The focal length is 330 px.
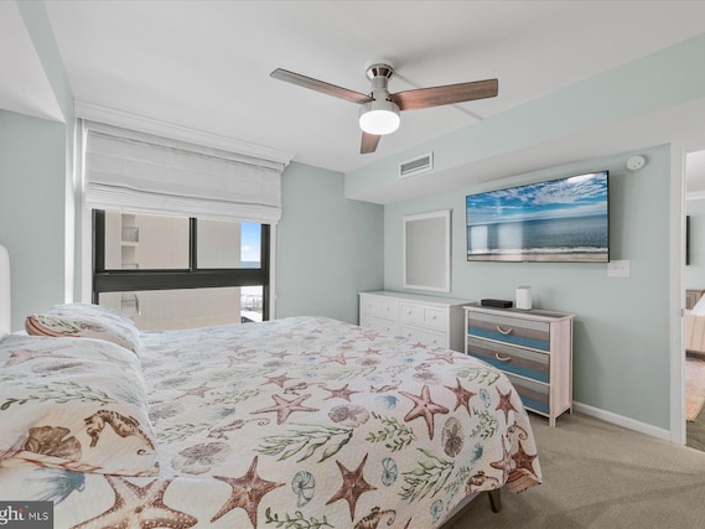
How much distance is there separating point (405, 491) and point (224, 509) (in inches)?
22.8

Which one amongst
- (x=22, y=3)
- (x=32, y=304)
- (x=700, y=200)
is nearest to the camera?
(x=22, y=3)

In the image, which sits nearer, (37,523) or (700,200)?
(37,523)

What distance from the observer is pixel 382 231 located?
15.5 ft

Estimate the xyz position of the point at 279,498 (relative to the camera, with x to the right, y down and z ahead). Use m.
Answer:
(-0.19, 0.60, 0.87)

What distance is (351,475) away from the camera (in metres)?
0.99

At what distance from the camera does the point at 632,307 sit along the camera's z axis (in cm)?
247

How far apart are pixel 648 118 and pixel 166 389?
115 inches

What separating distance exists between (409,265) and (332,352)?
8.74 ft

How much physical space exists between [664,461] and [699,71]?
2.29m

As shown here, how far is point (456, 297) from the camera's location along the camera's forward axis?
12.4 feet

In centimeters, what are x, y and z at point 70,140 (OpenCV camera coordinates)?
(-191, -84, 234)

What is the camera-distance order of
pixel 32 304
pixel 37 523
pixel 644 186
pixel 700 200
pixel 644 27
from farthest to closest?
1. pixel 700 200
2. pixel 644 186
3. pixel 32 304
4. pixel 644 27
5. pixel 37 523

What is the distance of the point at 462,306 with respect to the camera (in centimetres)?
342

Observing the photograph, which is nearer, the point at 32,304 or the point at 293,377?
the point at 293,377

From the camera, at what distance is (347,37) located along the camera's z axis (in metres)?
1.79

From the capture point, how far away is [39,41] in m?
1.51

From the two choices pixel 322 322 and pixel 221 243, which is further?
pixel 221 243

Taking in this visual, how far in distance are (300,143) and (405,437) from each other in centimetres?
290

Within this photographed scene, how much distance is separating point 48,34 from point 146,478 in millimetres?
2149

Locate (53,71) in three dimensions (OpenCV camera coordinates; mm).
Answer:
(-1571, -1020, 1823)

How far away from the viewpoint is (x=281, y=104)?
2.54m

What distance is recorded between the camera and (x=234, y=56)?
199cm
